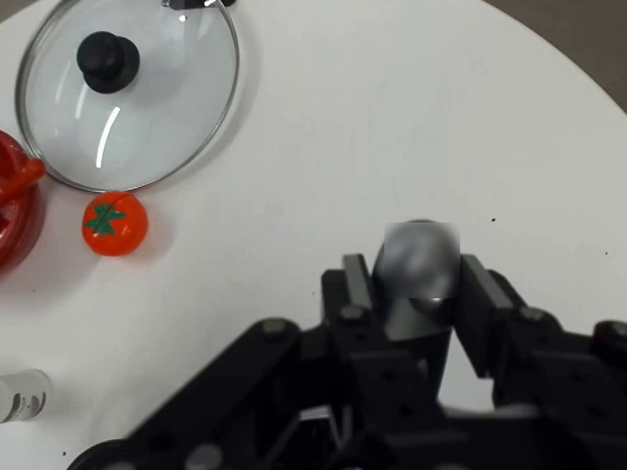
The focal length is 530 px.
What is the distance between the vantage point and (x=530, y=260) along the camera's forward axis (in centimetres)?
43.9

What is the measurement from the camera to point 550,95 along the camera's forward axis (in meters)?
0.473

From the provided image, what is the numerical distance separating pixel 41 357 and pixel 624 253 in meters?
0.522

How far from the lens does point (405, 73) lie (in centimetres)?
50.7

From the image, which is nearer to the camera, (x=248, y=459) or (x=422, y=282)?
(x=248, y=459)

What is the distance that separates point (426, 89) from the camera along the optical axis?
1.633 ft

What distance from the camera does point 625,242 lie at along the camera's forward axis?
1.408ft

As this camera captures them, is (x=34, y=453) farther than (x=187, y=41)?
No

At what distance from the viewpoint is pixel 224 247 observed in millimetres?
491

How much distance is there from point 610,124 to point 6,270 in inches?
22.97

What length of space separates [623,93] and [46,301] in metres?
1.299

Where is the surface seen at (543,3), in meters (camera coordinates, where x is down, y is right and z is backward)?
(-0.598, 0.594, -1.360)

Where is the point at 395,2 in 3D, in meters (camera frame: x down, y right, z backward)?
(-0.238, 0.084, -0.537)

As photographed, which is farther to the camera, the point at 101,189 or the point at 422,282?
the point at 101,189

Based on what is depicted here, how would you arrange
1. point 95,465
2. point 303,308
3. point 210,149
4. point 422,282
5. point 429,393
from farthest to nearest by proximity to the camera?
point 210,149, point 303,308, point 95,465, point 422,282, point 429,393

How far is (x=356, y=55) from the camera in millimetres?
523

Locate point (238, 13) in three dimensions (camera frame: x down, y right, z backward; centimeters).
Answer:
(-24.2, -8.2, -57.1)

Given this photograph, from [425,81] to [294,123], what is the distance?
13.1 centimetres

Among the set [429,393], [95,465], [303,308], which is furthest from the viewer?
[303,308]

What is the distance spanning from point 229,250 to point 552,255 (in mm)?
281

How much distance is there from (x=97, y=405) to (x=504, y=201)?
403 mm

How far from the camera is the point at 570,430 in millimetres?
86

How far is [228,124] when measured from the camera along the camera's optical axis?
526 mm
